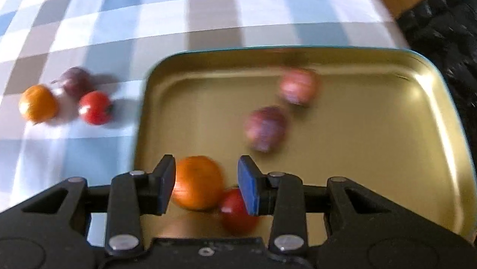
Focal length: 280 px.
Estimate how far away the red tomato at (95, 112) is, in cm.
26.4
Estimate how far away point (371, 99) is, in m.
0.258
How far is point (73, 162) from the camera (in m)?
0.253
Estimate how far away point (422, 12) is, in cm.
62.2
